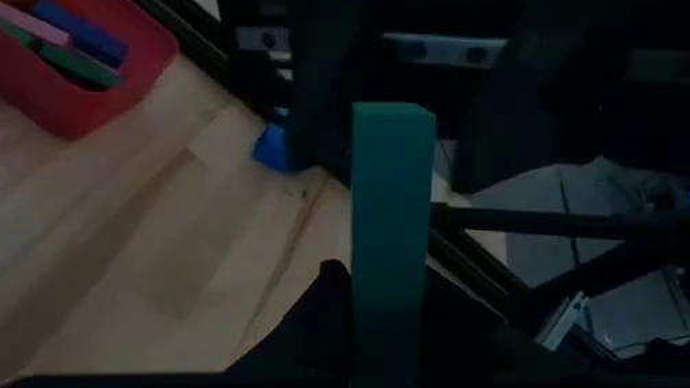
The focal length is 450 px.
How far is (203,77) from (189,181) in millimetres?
155

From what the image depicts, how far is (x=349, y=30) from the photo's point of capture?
0.439 feet

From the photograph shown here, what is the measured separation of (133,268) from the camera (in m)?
0.335

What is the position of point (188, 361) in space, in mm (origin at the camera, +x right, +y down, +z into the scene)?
(-115, 123, 320)

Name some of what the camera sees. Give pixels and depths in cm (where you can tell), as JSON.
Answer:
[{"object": "long green block", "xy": [391, 262], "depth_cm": 8.3}, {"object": "wooden table", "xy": [107, 247], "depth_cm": 33.2}, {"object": "small blue block", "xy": [272, 146]}, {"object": "red bin", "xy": [39, 55]}]

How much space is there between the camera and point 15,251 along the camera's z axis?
11.49 inches

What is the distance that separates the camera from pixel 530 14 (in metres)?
0.121

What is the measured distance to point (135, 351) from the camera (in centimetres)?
30.2

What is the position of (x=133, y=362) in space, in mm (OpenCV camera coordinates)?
(-145, 115, 297)

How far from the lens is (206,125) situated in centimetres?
46.9

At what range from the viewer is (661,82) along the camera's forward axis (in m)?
0.134

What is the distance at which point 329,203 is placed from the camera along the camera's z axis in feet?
1.714

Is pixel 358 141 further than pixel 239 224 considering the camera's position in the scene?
No

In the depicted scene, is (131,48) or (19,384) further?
(131,48)

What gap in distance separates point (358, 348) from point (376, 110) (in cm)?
4.6

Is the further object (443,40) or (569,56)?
(443,40)

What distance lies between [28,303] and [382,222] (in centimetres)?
29.6

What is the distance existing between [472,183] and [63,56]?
1.284ft
